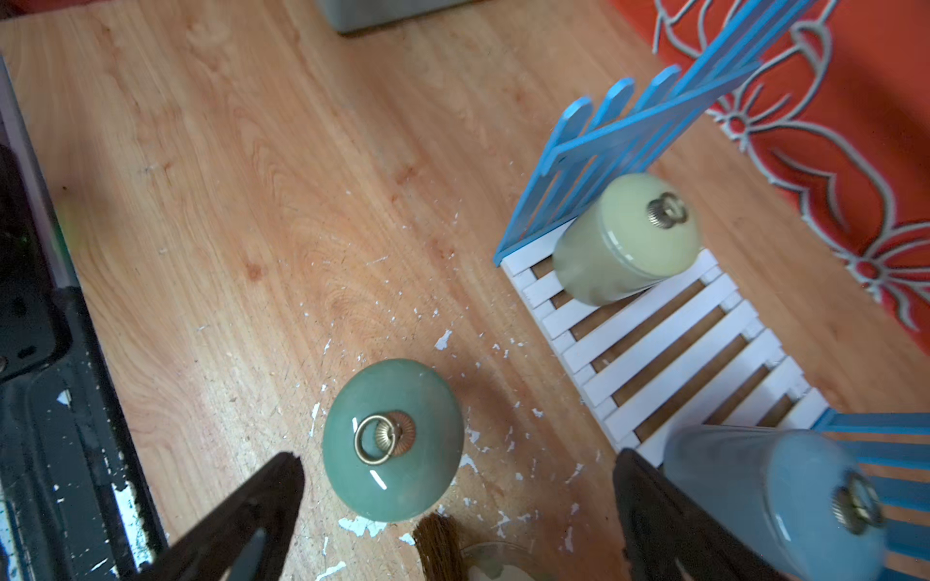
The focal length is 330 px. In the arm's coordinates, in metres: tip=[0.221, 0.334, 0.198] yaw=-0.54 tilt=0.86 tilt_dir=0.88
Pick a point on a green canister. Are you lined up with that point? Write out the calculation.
Green canister: pixel (393, 439)
Spot straight below the gripper: (428, 446)
Error right in the image ≈ -0.019 m
Error up in the image ≈ 0.004 m
Image right, in the arm's axes = (cos(yaw), sin(yaw)) = (cos(-0.54), sin(-0.54)) = (0.858, -0.514)
Image up, in the arm's axes = (-sin(yaw), cos(yaw)) = (0.514, 0.858)
Move = error right * image right + error up * image up = -0.019 * (0.858, -0.514) + 0.004 * (0.514, 0.858) = (-0.014, 0.013) m
New position = tip + move = (0.221, 0.334) + (-0.014, 0.013) = (0.207, 0.347) m
Length of the move = sqrt((-0.014)^2 + 0.013^2) = 0.019 m
Lined up (within 0.02 m)? 0.019 < 0.02, so yes
